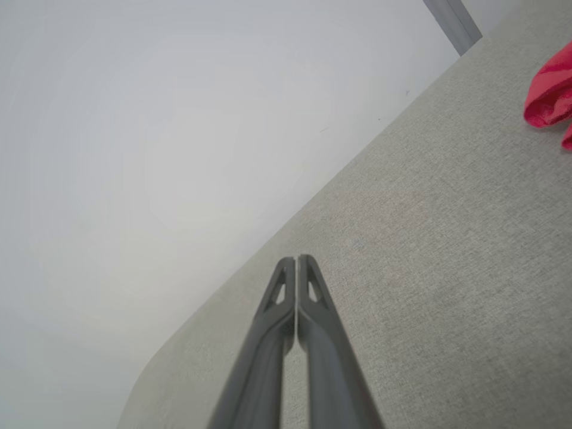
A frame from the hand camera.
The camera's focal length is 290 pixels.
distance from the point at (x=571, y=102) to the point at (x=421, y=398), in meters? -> It's about 0.190m.
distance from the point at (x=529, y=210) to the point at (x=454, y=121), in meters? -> It's about 0.139m.
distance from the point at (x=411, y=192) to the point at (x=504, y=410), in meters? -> It's about 0.175m.
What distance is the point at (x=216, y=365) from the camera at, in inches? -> Roughly 14.3in.
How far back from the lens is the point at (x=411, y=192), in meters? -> Around 0.268m.
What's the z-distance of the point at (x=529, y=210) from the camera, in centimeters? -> It's about 17.5cm away.
